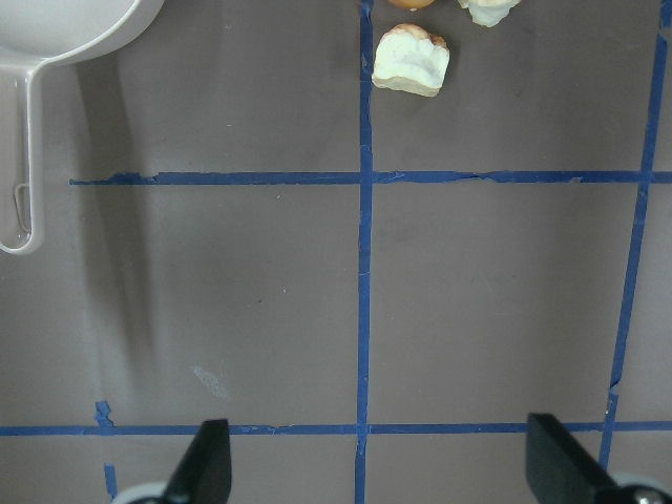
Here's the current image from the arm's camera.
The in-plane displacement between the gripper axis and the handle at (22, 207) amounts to 9 in to the left and 3 in up.
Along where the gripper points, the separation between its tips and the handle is 7 in.
